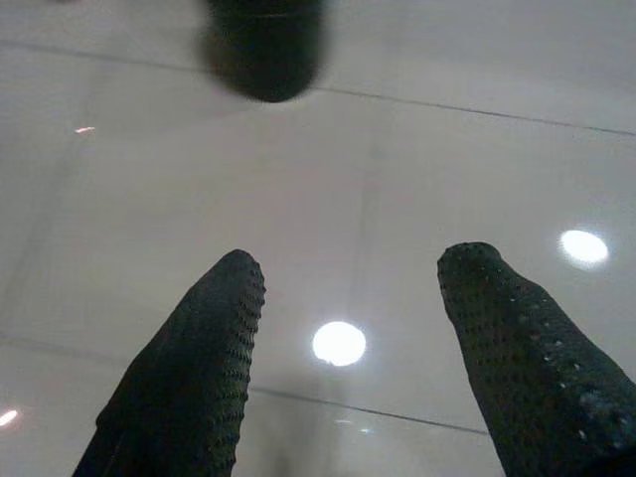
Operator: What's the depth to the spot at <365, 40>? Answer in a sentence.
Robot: The spot at <365, 40> sits about 89.8 centimeters away.
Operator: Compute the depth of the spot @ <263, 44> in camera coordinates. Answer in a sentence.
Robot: The camera is 75.4 centimeters from the spot @ <263, 44>.
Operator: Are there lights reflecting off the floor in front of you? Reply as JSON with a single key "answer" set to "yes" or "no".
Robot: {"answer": "yes"}
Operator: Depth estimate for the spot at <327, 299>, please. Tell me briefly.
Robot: Depth: 71.7 centimeters.
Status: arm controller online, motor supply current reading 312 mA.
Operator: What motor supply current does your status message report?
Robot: The reported motor supply current is 312 mA.
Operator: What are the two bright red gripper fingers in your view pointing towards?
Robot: The gripper fingers are black rather than bright red, and they point towards the shiny tiled floor.
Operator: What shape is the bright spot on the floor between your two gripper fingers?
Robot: The bright spot is roughly round.
